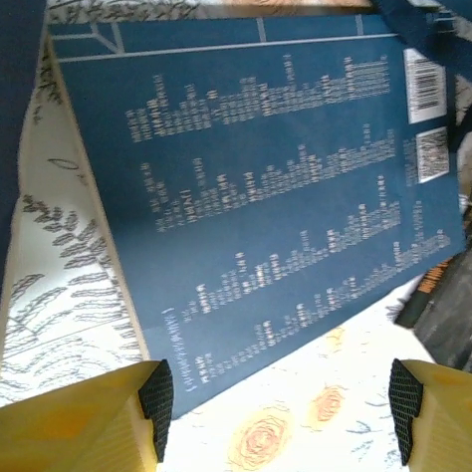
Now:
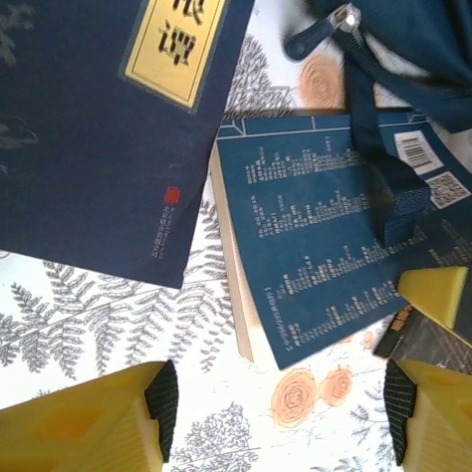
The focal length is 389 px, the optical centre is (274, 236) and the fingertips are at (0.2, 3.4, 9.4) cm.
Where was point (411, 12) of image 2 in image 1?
out of view
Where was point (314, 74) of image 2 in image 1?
out of view
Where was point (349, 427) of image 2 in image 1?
[345, 447]
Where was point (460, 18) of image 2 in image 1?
out of view
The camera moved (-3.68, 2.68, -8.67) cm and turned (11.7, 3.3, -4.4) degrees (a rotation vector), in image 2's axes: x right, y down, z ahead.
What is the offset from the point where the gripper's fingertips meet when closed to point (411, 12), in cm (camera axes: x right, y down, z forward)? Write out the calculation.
Match in image 1: out of view, so can't triangulate
Depth by eye ≈ 20.4 cm
Right of the camera ≈ 7.3 cm
Down from the camera ≈ -11.9 cm
From the fingertips = (right, down, depth) − fingertips = (7.3, -11.9, 20.4) − (0.2, 3.4, 9.4) = (7.1, -15.3, 11.0) cm
Is that point where the fingertips would close? no
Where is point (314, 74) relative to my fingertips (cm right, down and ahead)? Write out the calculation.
Match in image 1: out of view, so can't triangulate
Depth by eye ≈ 23.3 cm
Right of the camera = (x − centre x) × depth / focal length = (314 − 274) × 23.3 / 389 = 2.4 cm
Down from the camera = (y − centre y) × depth / focal length = (74 − 236) × 23.3 / 389 = -9.7 cm
From the fingertips = (right, down, depth) − fingertips = (2.4, -9.7, 23.3) − (0.2, 3.4, 9.4) = (2.2, -13.1, 13.9) cm
Is that point where the fingertips would close? no
